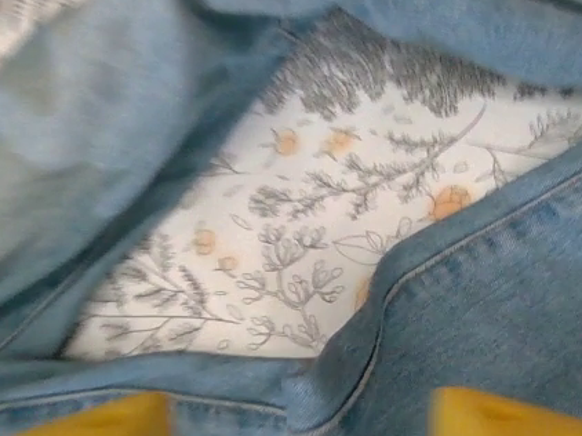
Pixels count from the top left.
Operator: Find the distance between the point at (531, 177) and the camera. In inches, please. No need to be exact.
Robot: 10
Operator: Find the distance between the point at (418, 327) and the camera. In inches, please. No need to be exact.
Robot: 10
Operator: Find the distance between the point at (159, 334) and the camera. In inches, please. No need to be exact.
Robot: 11
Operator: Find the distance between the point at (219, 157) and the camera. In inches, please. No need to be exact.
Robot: 12
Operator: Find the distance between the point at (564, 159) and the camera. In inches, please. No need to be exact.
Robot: 9
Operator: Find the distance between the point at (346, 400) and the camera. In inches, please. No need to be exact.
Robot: 8
